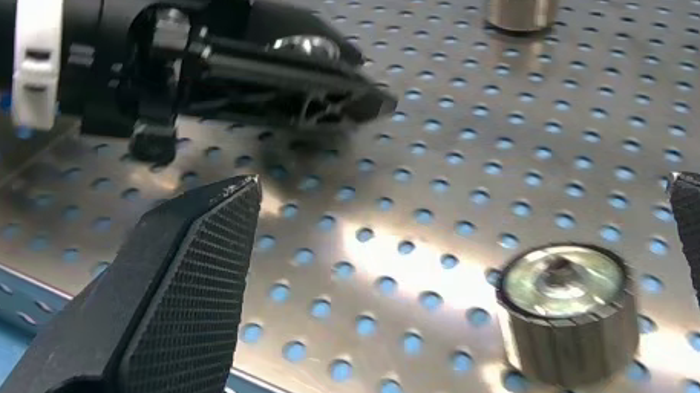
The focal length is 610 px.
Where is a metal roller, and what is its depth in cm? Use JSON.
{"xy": [569, 328], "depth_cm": 14.5}
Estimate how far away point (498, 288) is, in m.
0.163
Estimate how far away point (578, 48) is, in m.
0.289
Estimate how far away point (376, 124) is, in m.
0.253
